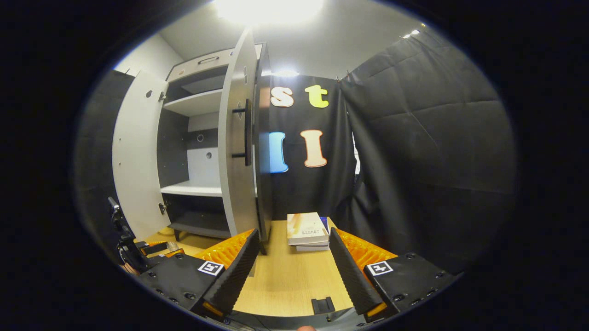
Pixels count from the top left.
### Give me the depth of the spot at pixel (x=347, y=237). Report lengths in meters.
The spot at pixel (x=347, y=237) sits about 0.119 meters away.

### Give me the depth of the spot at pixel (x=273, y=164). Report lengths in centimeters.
It's about 89.5 centimeters away.

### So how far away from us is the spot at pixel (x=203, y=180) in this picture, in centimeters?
Its depth is about 75.9 centimeters.

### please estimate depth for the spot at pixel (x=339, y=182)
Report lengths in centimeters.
It's roughly 106.7 centimeters from the lens.

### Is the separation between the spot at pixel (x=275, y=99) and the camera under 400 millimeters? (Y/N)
N

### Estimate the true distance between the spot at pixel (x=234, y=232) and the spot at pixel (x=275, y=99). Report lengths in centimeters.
My estimate is 105.5 centimeters.

